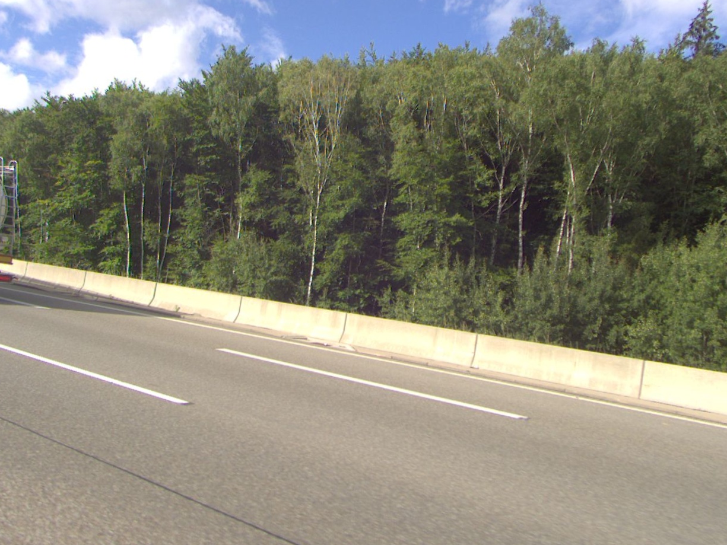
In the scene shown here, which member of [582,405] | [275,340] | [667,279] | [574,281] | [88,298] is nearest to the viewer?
[582,405]

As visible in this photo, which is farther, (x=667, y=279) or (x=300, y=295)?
(x=300, y=295)

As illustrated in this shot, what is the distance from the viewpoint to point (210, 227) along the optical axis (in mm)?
46412

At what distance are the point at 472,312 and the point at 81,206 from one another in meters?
39.4

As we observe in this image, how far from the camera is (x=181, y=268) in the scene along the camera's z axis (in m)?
47.9

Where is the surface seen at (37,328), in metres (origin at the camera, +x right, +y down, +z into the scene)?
(-6.10, 1.02, 10.72)

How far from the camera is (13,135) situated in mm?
53220

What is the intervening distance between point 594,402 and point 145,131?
49208 millimetres

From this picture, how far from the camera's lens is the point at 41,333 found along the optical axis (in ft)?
33.6

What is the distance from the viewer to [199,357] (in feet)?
33.1

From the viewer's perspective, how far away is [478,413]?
8.37m

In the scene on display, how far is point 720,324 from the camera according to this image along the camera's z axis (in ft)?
78.9

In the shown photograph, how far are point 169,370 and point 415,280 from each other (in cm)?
2703

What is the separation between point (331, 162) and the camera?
124ft

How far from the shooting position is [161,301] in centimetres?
1836

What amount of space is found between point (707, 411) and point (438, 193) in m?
22.0

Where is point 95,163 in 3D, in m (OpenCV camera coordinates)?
(-23.01, -8.92, 49.62)

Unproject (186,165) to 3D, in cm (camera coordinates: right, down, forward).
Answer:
(-1592, -927, 5227)

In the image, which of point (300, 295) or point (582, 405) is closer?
point (582, 405)

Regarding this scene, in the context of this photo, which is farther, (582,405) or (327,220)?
(327,220)

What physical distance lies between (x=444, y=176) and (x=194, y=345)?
80.5ft

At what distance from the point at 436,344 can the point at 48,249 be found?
50.0 metres

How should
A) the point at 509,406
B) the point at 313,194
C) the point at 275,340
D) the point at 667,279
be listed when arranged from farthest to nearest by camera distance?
the point at 313,194 > the point at 667,279 > the point at 275,340 > the point at 509,406
